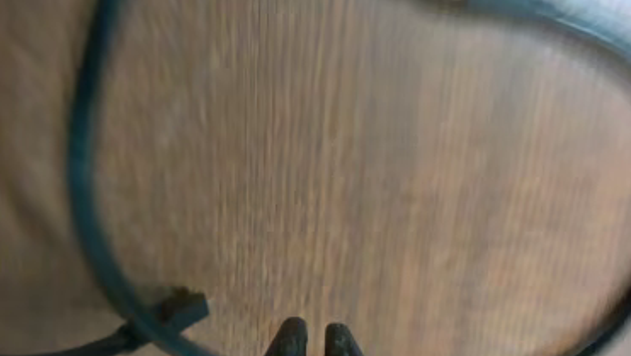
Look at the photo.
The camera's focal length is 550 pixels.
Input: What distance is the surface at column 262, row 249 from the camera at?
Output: About 17.4cm
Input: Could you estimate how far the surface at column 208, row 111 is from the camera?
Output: About 15.7cm
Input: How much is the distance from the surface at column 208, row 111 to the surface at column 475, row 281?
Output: About 10.3cm
